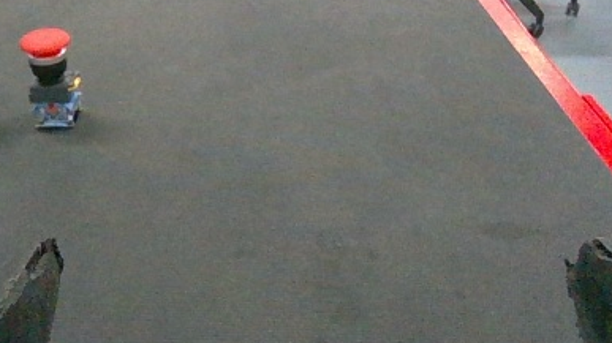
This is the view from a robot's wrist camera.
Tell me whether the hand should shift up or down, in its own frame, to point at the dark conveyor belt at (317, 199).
down

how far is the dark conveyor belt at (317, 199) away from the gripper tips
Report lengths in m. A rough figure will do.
0.36 m

